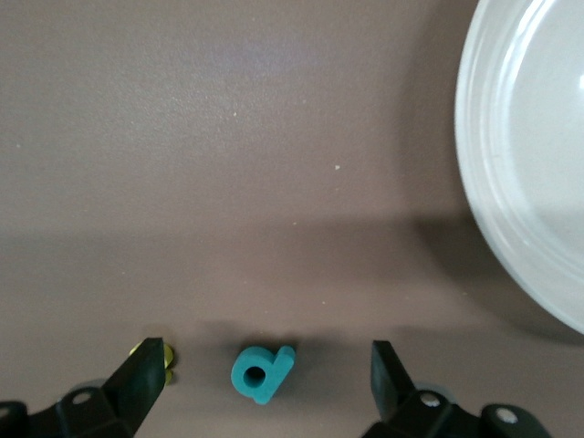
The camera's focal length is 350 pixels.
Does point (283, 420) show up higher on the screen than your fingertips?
No
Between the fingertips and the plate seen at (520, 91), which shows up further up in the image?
The plate seen at (520, 91)
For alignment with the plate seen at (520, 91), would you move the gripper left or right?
Right
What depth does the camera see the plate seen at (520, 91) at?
0.143 m
